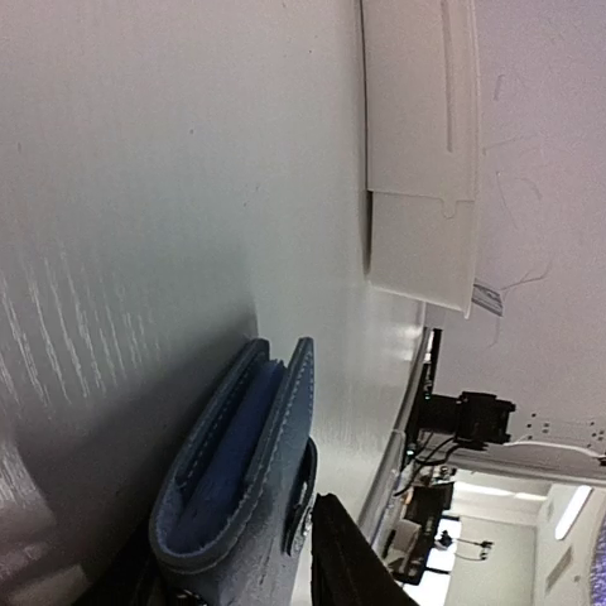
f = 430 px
From the end effector fingertips to the wallet at (x=230, y=516) it is 0.024 meters.
